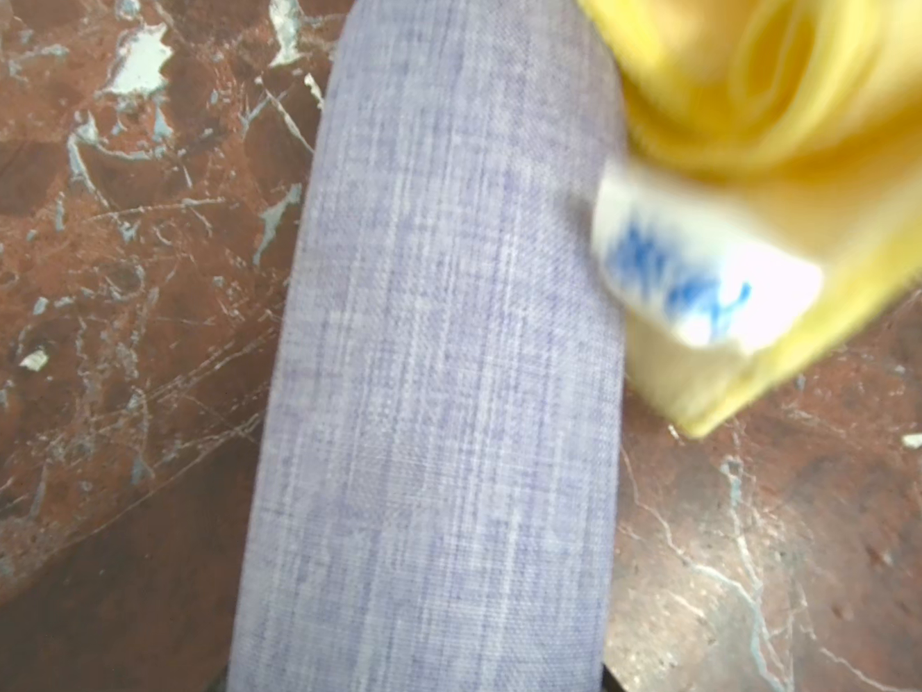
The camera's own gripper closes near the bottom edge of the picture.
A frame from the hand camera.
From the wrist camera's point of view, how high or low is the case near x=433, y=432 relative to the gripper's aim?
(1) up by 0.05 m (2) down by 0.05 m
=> 1
